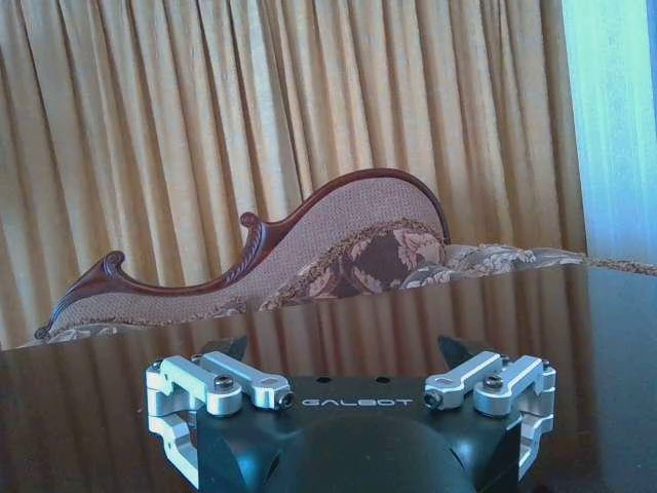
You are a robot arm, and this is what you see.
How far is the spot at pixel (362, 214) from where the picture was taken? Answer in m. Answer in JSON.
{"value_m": 1.581}
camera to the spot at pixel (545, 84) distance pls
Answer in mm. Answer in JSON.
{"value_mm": 2185}
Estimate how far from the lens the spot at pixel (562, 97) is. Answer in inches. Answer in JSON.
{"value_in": 86.4}
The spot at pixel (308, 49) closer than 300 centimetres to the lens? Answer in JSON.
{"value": true}
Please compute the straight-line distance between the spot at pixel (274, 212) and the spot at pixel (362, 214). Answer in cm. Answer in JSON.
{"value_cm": 66.3}
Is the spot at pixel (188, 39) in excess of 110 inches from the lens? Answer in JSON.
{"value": false}
